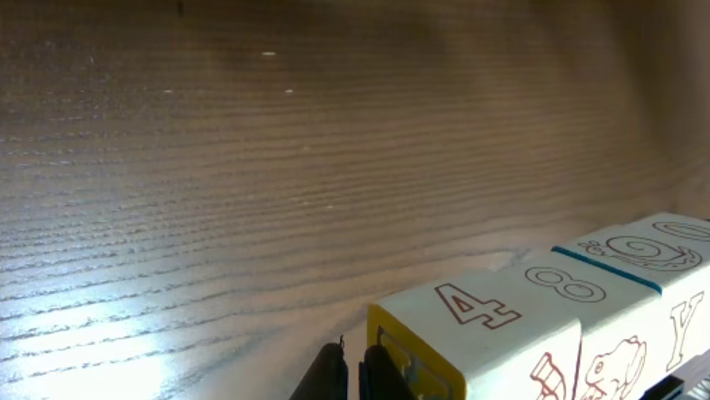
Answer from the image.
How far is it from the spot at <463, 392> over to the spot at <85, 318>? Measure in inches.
I'd say 6.2 in.
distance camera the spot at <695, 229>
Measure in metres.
Looks like 0.139 m.
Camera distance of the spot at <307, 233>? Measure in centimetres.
I'd say 22.3 cm.
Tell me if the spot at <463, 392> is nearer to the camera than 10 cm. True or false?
True
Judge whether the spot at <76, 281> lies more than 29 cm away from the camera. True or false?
False
